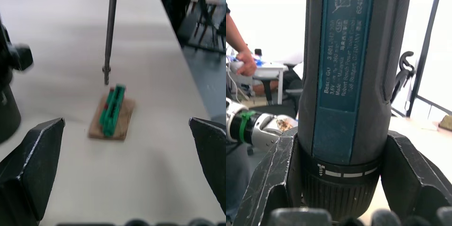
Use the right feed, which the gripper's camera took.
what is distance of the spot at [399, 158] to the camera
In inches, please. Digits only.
3
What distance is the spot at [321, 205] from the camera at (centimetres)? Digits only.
8
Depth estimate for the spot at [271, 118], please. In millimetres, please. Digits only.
275
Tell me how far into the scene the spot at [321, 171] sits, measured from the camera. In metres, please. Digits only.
0.07
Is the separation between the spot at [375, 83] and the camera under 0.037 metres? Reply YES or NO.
NO
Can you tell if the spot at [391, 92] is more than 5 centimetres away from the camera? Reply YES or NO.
YES
